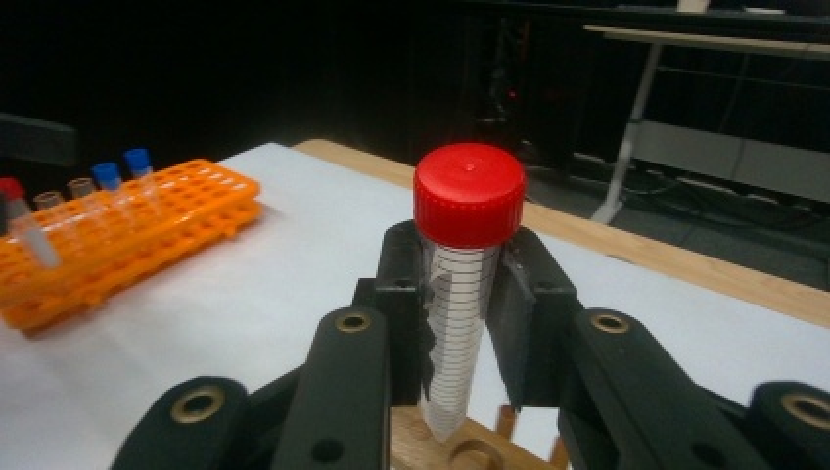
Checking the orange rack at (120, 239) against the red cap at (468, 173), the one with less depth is the red cap.
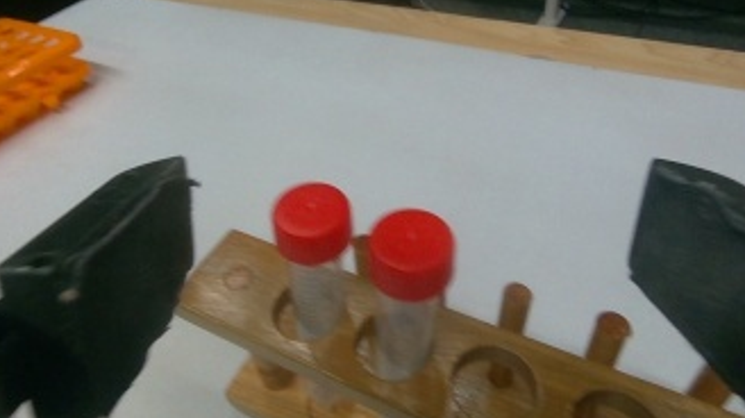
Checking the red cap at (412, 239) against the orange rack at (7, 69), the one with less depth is the red cap.
